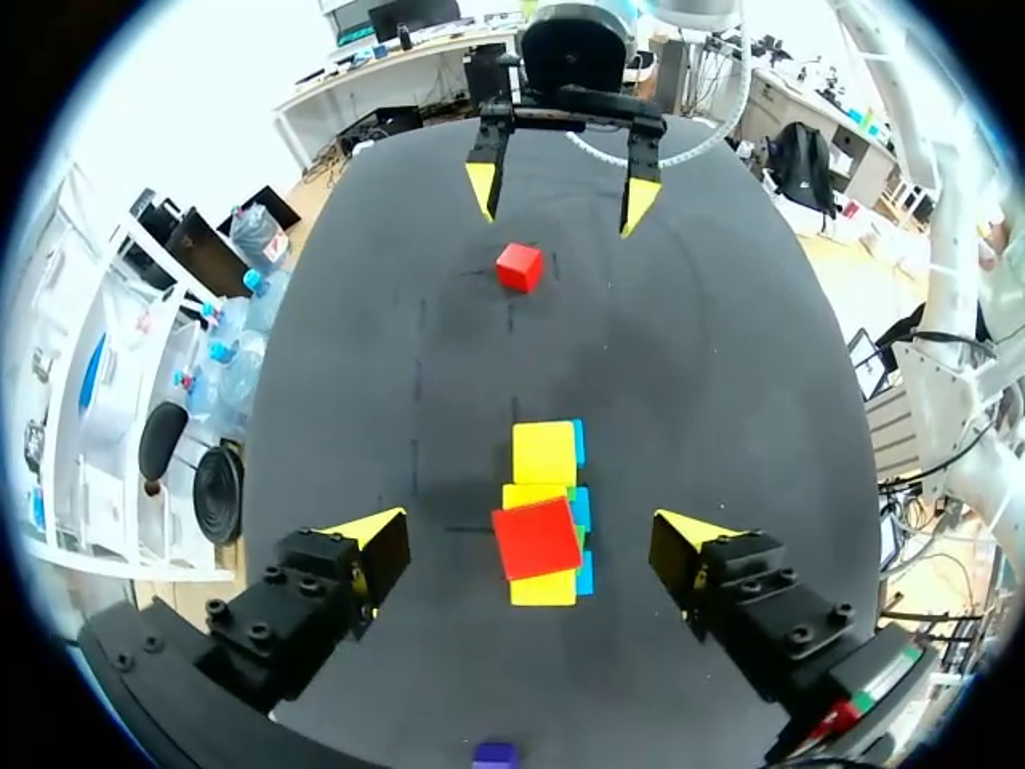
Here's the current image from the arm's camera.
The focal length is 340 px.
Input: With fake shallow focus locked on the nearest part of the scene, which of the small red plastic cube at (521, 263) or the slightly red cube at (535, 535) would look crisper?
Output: the slightly red cube
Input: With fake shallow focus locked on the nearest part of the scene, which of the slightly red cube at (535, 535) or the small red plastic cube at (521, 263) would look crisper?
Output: the slightly red cube
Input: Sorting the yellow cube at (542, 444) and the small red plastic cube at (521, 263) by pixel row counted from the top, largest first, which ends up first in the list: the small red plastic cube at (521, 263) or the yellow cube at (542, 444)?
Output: the yellow cube
